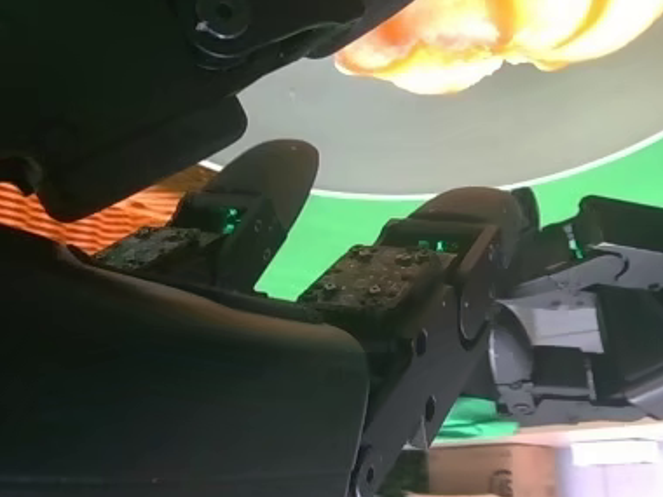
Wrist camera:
Question: Say how far pixel <346, 220> is from pixel <492, 86>. Use centimeters.
Answer: ~30.2 centimetres

Question: What is the depth value of pixel <346, 220> in centimeters?
Answer: ~55.7 centimetres

Question: Find the depth of pixel <492, 86>. Use centimeters.
Answer: ~26.3 centimetres

Question: From where this photo was taken, how far away is pixel <356, 196> in centimeters?
Answer: ~27.4 centimetres

Question: Depth of pixel <630, 281> from the viewer in centimeters?
Answer: ~26.3 centimetres

Question: Along the viewing direction, how far away is pixel <505, 469> in centimeters?
Answer: ~206.6 centimetres

Question: Depth estimate for pixel <384, 215>, please. Use centimeters.
Answer: ~54.3 centimetres

